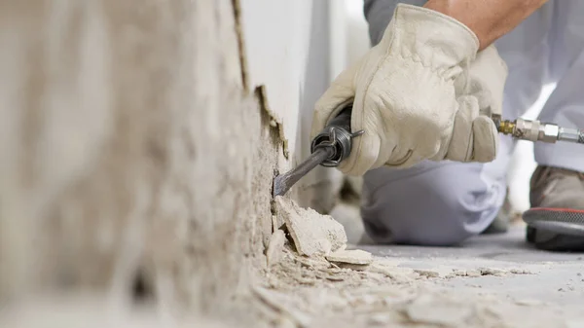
need distance the chisel bit at (x=322, y=151) to the broken plaster chunk at (x=310, y=229)
(in inches)
Measured point to point, the chisel bit at (x=322, y=151) and the broken plaster chunk at (x=310, y=229) are 3.5 in apart.
